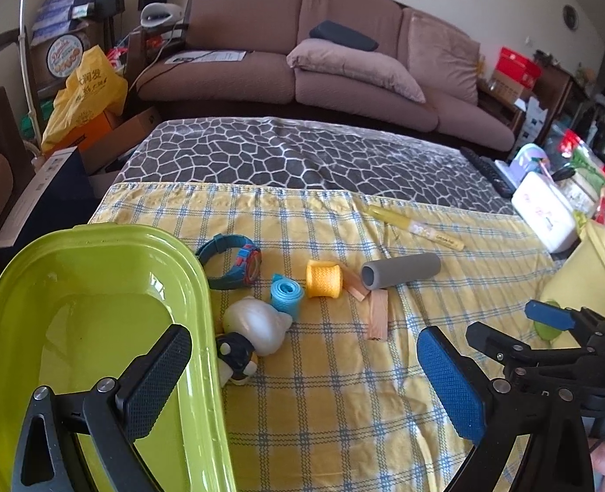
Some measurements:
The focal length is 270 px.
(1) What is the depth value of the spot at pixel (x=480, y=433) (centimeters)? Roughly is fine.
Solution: ~5 cm
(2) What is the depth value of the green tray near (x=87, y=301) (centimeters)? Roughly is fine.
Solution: ~19 cm
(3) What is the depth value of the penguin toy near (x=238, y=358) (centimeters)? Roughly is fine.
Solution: ~16 cm
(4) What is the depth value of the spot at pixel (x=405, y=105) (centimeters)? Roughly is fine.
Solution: ~90 cm
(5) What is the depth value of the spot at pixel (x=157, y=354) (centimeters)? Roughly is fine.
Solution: ~8 cm
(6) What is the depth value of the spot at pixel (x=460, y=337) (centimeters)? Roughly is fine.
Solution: ~24 cm
